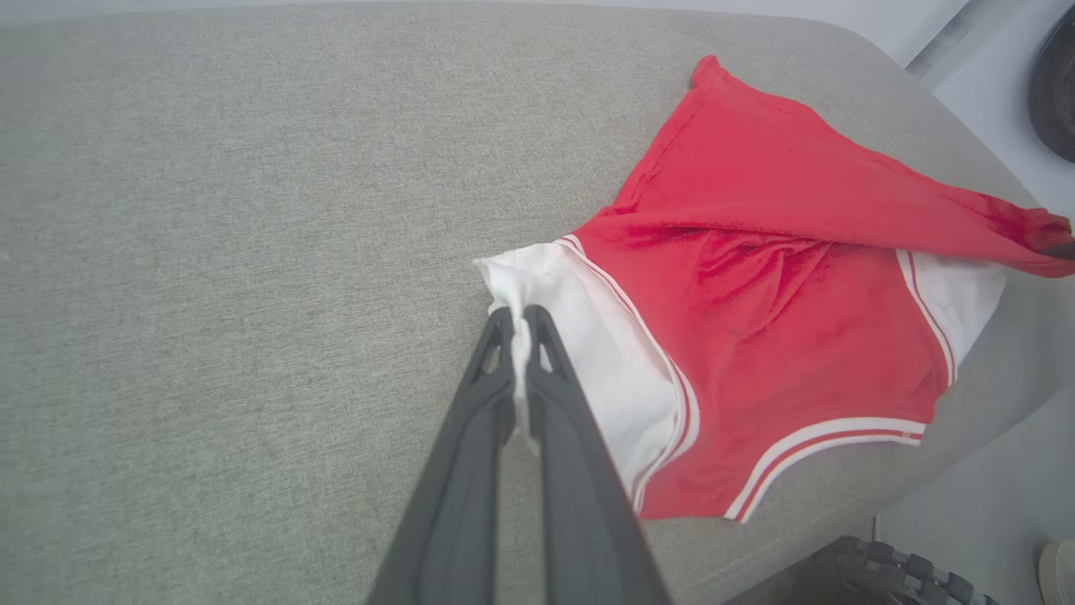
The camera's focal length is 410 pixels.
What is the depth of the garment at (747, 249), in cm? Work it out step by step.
True size ≈ 25.7 cm
Endpoints: (653, 143), (919, 441)
Size in pixels = √((919 - 653)² + (441 - 143)²) = 399 px
Depth = focal length × true size / size in pixels = 410 × 25.7 / 399 = 26.4 cm
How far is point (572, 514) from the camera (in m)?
0.060
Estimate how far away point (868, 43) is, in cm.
54.9
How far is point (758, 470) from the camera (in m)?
0.214
